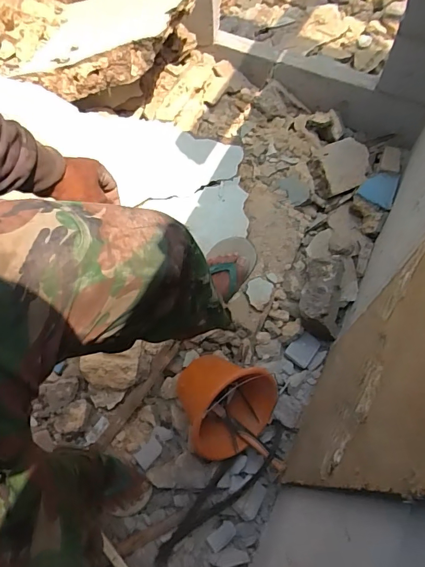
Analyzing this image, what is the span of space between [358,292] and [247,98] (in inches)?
33.01

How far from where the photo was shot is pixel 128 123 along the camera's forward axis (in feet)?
4.133

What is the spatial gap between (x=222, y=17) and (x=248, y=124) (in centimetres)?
76.9

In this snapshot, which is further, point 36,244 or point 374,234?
point 374,234

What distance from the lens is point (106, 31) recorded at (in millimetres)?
1481

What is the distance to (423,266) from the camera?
0.618 m

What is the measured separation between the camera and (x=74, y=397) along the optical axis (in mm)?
1205

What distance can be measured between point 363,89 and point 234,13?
88.4 centimetres

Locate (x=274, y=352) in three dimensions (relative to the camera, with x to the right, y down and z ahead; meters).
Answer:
(0.184, 0.206, 1.239)

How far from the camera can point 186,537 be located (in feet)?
3.491

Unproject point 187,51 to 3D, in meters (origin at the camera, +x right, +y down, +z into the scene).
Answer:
(-0.093, -0.868, 1.555)

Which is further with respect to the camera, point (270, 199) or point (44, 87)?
point (270, 199)

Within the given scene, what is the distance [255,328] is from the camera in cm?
124.2

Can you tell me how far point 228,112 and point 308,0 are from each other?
89.1 centimetres

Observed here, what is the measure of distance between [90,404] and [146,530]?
1.209 ft

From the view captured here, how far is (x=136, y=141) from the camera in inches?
49.28

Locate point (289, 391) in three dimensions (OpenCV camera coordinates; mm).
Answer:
(220, 308, 1186)

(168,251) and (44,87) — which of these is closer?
(168,251)

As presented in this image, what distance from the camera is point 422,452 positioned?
12.85 inches

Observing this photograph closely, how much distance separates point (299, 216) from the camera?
1390 millimetres

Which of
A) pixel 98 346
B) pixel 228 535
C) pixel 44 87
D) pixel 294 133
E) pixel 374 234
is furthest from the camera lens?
pixel 294 133

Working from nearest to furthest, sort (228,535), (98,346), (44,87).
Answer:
(98,346) < (228,535) < (44,87)

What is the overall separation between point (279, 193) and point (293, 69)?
1.629ft
